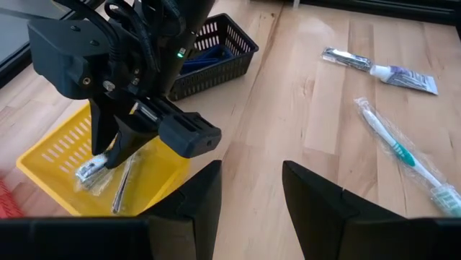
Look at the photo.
The black bin @ (221, 32) — how far ahead of the fingertips along the approach axis? Tell me briefly.
Around 33.6 centimeters forward.
How deep is the toothbrush @ (445, 196) relative to the fingertips, in the gripper's pointing direction? Tell me briefly.
12.4 centimeters more.
Tell me the along-axis distance from the gripper's tips to the yellow bin @ (52, 159). Tell me briefly.
Roughly 14.0 centimeters ahead of the tips.
Relative to the gripper, how far over to the left or right is the toothbrush @ (445, 196)? Tell me briefly.
Maybe 22.9 centimeters right.
In the gripper's own frame, where vertically is the toothbrush @ (445, 196) compared with the gripper's line of pointing? Tell me briefly.
Shift 10.0 centimeters down to line up.
Does the black bin @ (221, 32) sit on the left-hand side of the gripper in this picture? (Y/N)
Y
